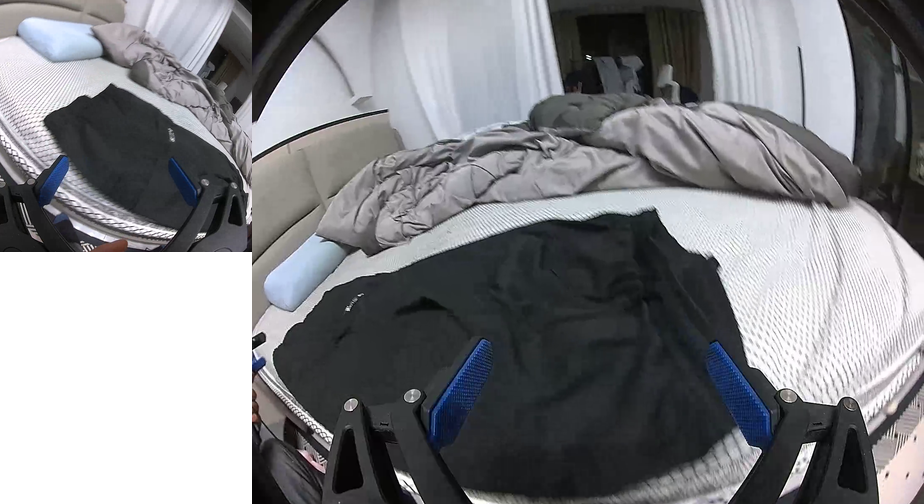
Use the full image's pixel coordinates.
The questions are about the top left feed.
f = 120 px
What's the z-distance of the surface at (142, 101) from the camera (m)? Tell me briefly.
Close to 0.481 m.
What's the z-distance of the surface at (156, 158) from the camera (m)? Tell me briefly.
Close to 0.302 m.
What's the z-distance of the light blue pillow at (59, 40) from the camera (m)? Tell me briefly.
Close to 0.408 m.
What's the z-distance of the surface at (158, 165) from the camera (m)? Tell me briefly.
Close to 0.289 m.
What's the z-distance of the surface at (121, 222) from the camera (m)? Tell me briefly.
Close to 0.157 m.
